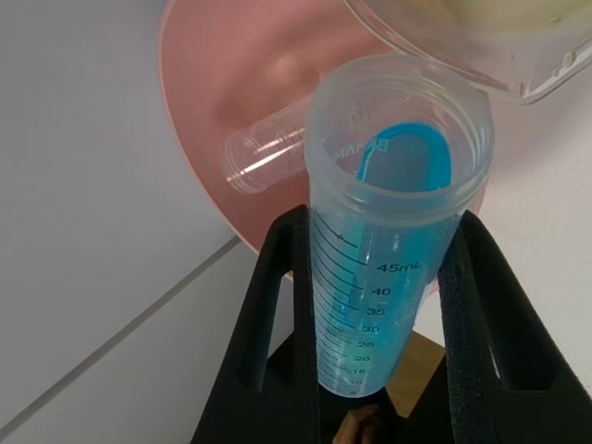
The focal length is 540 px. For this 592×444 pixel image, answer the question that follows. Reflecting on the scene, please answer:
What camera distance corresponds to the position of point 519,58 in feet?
0.372

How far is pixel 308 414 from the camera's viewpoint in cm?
7.6

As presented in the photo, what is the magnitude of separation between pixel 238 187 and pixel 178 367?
0.262 meters

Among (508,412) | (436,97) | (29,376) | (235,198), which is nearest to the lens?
(508,412)

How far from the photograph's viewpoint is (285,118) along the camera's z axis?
249 millimetres

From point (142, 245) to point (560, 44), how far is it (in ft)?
0.993

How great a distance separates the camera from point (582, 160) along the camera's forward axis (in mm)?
222

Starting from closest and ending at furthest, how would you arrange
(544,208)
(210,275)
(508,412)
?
(508,412) → (544,208) → (210,275)

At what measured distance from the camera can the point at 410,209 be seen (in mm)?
98

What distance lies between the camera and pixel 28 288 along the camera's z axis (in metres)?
0.304

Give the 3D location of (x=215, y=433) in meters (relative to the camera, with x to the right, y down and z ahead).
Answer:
(-0.011, 0.029, 0.074)

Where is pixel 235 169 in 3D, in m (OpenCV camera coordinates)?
(-0.028, -0.025, 0.259)

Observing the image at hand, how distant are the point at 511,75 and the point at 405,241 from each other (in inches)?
1.66

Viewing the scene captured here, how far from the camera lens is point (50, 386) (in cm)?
34.5

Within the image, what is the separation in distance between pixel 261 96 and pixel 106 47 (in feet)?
0.285

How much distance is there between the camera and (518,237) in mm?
266

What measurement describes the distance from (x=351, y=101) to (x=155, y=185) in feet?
0.864

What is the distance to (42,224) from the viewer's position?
0.970 feet

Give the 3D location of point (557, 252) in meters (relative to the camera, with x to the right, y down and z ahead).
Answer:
(0.127, 0.015, 0.255)

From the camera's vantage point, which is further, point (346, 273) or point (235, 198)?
point (235, 198)

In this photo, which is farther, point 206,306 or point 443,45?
point 206,306

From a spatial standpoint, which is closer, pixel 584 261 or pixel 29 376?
pixel 584 261

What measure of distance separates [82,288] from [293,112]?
7.07 inches
